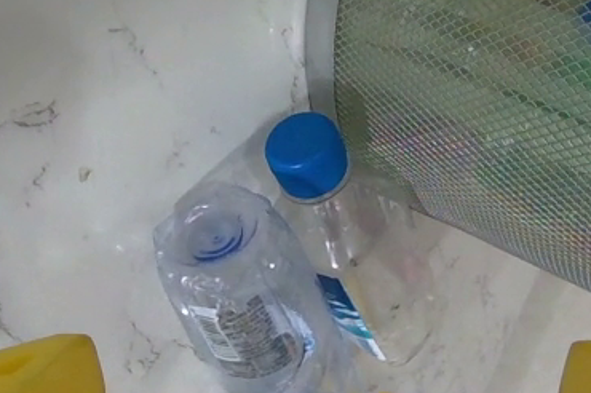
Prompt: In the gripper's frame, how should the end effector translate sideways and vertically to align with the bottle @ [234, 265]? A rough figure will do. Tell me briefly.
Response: You'd move 34 mm to the left and 58 mm down.

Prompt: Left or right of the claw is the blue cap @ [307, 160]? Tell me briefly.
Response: Left, I think.

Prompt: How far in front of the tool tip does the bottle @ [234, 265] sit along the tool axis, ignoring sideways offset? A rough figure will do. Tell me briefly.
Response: Something like 99 mm.

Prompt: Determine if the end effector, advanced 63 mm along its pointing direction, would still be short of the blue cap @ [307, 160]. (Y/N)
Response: Y

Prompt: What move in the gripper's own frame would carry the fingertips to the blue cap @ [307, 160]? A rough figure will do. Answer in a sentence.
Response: Go 10 mm to the left, 39 mm down and 140 mm forward.

